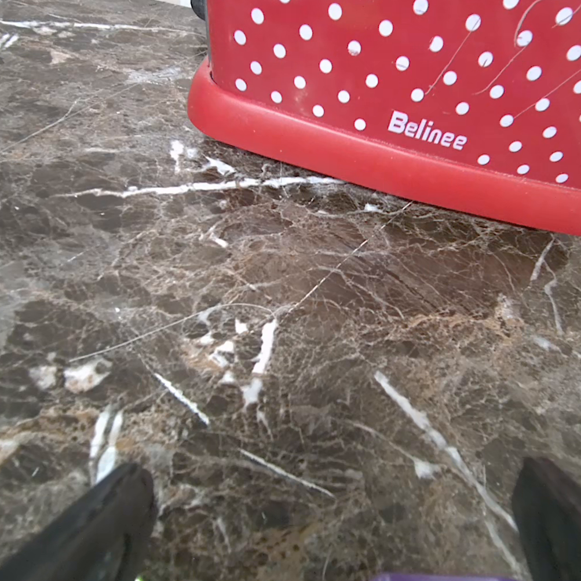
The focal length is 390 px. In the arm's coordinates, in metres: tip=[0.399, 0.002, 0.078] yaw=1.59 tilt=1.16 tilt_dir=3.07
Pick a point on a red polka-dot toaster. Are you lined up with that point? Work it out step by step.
Red polka-dot toaster: at (472, 51)
Spot straight below the gripper: (299, 521)
Gap right in the image ≈ 0.056 m
Gap up in the image ≈ 0.162 m
Image right, in the arm's axes = (cos(yaw), sin(yaw)) = (cos(1.59), sin(1.59)) = (-0.019, 1.000)
Image up, in the arm's axes = (-sin(yaw), cos(yaw)) = (-1.000, -0.019)
Move = gap right × image right + gap up × image up = 0.056 × (-0.019, 1.000) + 0.162 × (-1.000, -0.019) = (-0.163, 0.053) m
Target = tip + move = (0.399, 0.002) + (-0.163, 0.053) = (0.236, 0.055) m
Length of the move = √((-0.163)² + 0.053²) = 0.171 m
Lined up (within 0.02 m)? 0.171 ≥ 0.02, so no
